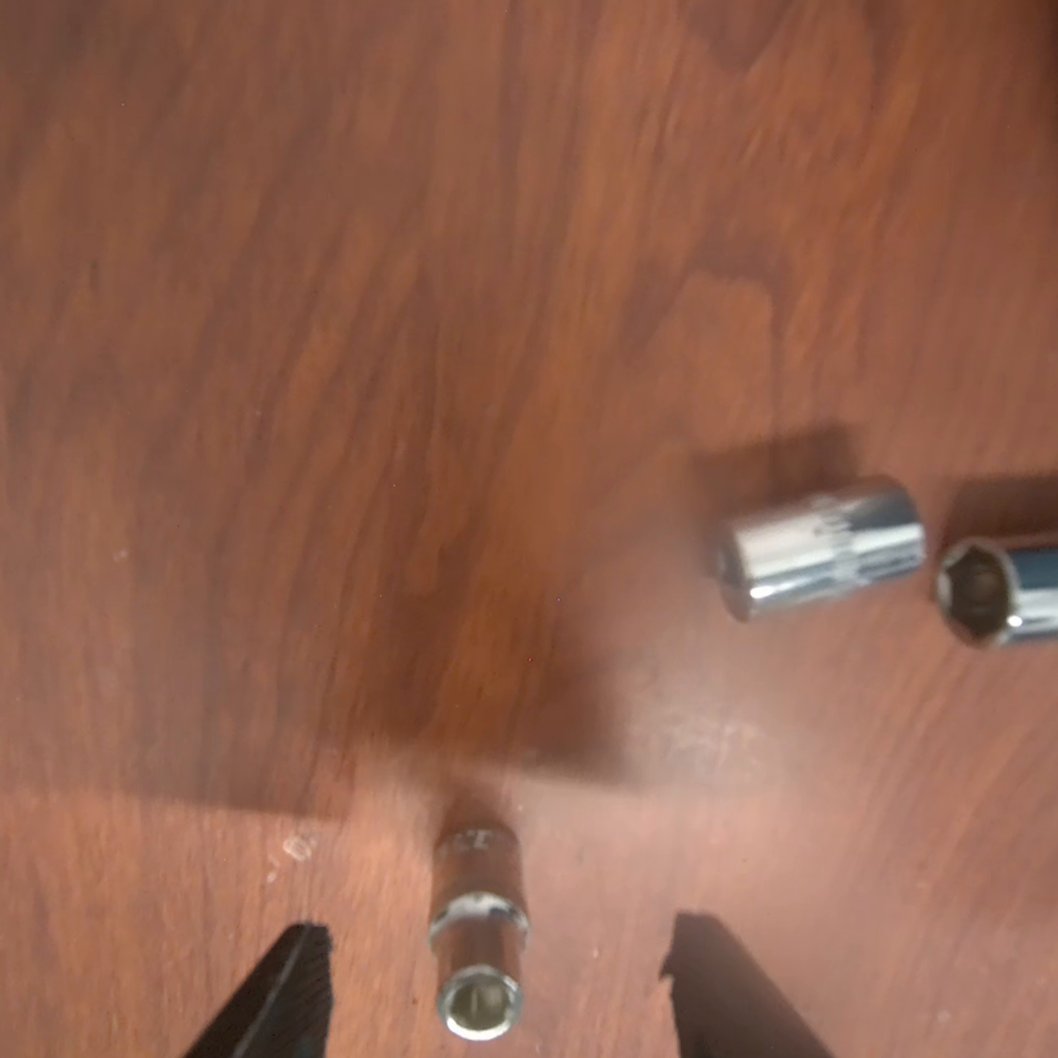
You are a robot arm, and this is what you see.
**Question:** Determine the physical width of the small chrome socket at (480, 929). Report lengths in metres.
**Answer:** 0.016

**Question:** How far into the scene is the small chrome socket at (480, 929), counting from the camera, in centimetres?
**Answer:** 10.1

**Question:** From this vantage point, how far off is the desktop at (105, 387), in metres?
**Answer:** 0.093

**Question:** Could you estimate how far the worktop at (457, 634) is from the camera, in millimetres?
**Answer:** 107

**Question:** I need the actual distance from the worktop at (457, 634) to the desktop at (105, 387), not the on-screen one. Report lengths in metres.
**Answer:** 0.063

